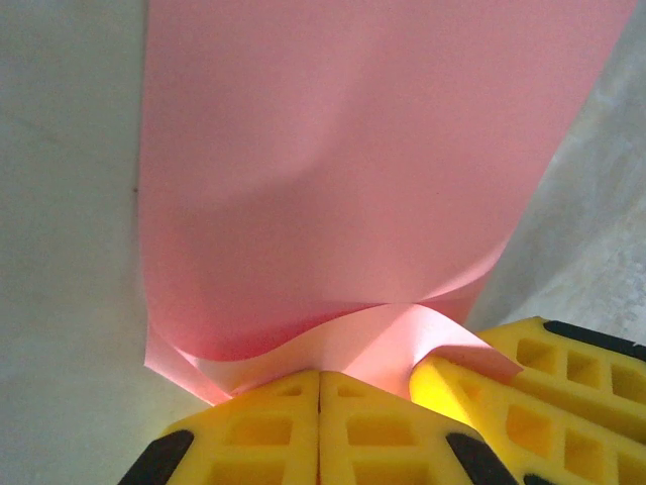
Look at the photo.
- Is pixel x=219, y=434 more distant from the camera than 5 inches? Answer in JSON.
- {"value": false}
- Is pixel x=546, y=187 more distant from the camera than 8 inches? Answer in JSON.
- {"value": false}
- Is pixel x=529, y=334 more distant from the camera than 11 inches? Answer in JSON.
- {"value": false}
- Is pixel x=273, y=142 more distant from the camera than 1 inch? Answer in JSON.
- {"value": true}
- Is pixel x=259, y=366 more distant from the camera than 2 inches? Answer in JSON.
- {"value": true}
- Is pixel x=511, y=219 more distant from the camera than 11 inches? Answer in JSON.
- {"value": false}
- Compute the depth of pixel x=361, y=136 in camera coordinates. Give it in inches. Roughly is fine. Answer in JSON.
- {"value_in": 3}
